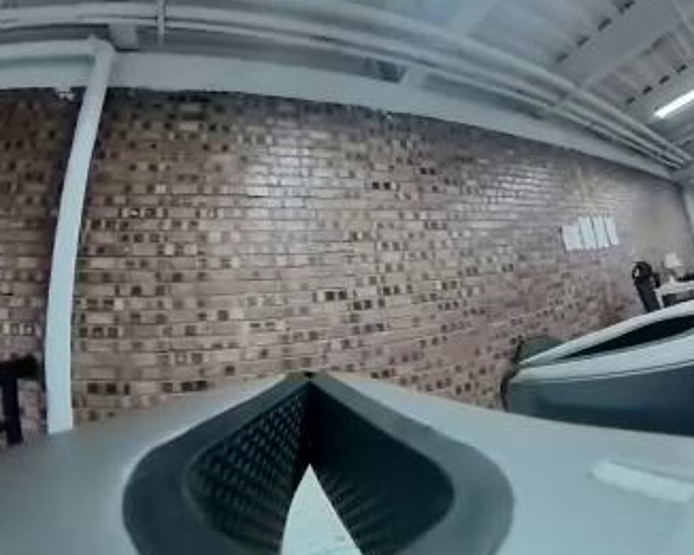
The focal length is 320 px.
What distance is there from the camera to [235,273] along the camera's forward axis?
58.23 inches

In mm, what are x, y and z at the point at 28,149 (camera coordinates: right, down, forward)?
(-1613, -579, 1086)

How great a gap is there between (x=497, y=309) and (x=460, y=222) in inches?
24.89

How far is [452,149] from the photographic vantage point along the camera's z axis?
7.139 feet

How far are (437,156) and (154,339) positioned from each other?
6.671 ft

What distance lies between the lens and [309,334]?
1.592 meters

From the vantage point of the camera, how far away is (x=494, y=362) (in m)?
2.045

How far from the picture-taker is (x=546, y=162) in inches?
104.64

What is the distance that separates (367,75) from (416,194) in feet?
3.279

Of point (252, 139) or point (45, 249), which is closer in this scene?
point (45, 249)

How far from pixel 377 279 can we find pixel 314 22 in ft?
4.834

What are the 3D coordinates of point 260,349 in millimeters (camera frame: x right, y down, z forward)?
(-398, 348, 1486)

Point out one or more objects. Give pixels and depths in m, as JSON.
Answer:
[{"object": "brick wall", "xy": [328, 237], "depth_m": 1.699}]

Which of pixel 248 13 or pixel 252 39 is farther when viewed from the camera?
pixel 252 39

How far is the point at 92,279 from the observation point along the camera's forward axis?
1.204m

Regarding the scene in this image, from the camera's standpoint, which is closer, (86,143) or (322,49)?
(86,143)

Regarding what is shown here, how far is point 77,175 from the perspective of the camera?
3.542 feet

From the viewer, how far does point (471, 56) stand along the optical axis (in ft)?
6.152
